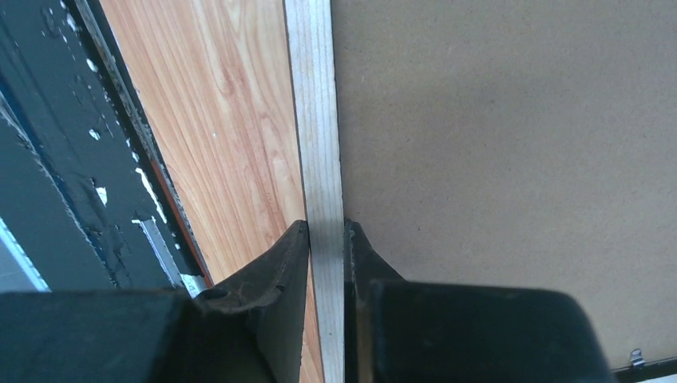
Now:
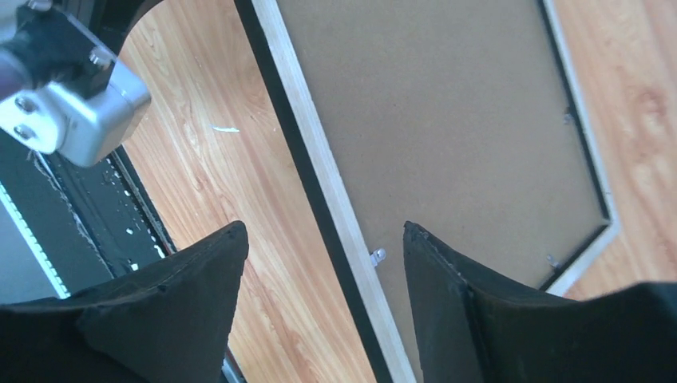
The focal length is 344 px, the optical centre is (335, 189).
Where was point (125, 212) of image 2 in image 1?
[88, 100]
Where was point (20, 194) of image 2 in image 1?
out of view
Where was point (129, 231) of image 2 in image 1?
[94, 135]
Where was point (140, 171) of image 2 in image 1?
[118, 30]
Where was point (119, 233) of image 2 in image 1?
[75, 132]
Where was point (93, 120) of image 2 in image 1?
out of view
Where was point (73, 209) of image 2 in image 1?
out of view
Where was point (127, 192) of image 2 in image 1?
[91, 64]
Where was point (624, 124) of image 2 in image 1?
out of view
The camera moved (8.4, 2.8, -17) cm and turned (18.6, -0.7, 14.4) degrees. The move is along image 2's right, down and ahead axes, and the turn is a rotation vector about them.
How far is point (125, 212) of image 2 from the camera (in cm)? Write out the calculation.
In image 1: (88, 100)
Lens distortion: small
With the camera's turn undone = (88, 100) rotated by (-18.6, 0.7, -14.4) degrees = (94, 275)
Disparity in y = 275 − 212 = 63 px
Pixels from centre = 275 − 189 = 86 px
Depth = (focal length × move down − pixels from centre × move ahead) / disparity = (344 × 2.8 − 86 × (-17)) / 63 = (963.2 − (-1462)) / 63 = 2425.2 / 63 = 38.5 cm
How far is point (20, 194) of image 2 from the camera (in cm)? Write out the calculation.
In image 1: out of view, so can't triangulate
Depth by eye ≈ 37.9 cm
